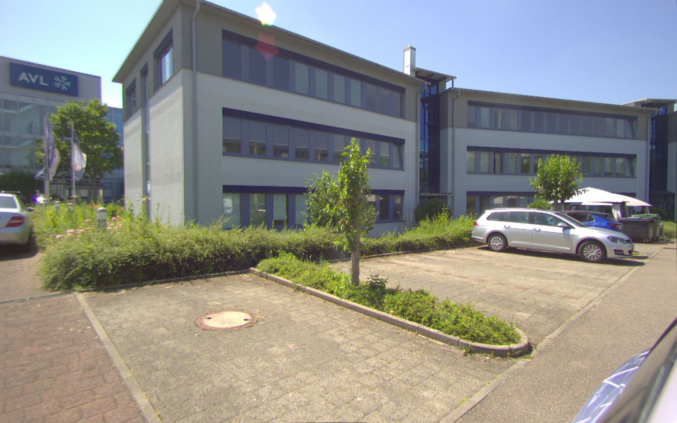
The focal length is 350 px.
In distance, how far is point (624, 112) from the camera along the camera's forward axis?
1157 inches

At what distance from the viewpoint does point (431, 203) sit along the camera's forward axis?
21090 mm

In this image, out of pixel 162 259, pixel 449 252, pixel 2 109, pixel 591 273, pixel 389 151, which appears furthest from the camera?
pixel 2 109

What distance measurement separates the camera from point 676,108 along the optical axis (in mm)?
31253

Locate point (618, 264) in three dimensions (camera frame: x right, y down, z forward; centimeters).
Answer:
(766, 148, 944)

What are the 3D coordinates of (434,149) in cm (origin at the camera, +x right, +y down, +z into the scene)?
(751, -418, 2625)

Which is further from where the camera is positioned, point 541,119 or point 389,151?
point 541,119

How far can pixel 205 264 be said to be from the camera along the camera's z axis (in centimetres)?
674

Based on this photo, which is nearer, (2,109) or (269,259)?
(269,259)

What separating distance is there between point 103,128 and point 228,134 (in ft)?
84.2

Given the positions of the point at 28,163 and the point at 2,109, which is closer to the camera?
the point at 2,109

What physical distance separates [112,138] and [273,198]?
88.1 ft

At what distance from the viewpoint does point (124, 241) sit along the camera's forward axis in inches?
247

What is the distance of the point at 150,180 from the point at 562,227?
59.6 ft

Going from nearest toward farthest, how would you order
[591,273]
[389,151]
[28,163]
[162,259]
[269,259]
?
1. [162,259]
2. [269,259]
3. [591,273]
4. [389,151]
5. [28,163]

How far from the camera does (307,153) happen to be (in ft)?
59.1

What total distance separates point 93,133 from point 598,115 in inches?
1732

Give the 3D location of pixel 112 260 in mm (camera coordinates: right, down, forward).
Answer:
(-3511, 805, 5554)

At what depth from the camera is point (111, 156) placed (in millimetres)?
34210

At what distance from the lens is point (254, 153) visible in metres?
16.2

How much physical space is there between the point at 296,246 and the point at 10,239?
6.54 meters

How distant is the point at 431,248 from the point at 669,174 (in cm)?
3403

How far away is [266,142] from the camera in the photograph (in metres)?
16.3
